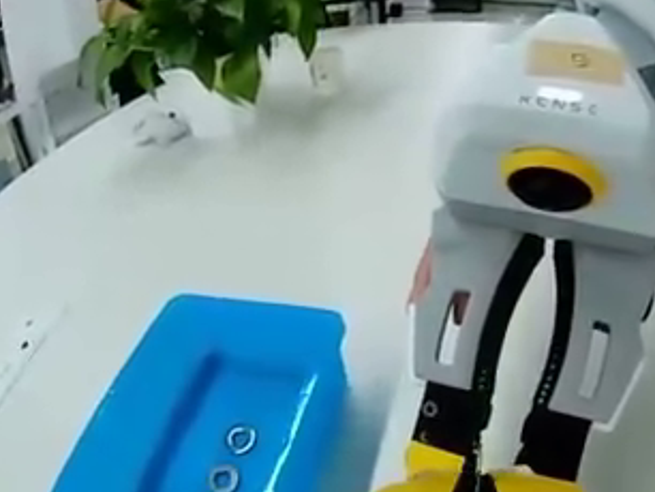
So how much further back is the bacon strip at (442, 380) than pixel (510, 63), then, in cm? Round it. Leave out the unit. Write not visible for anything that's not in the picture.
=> not visible
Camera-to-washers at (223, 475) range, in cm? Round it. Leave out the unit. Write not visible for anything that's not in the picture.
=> 23
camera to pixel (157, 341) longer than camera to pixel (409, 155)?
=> no
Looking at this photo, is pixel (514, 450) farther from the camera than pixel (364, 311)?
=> no
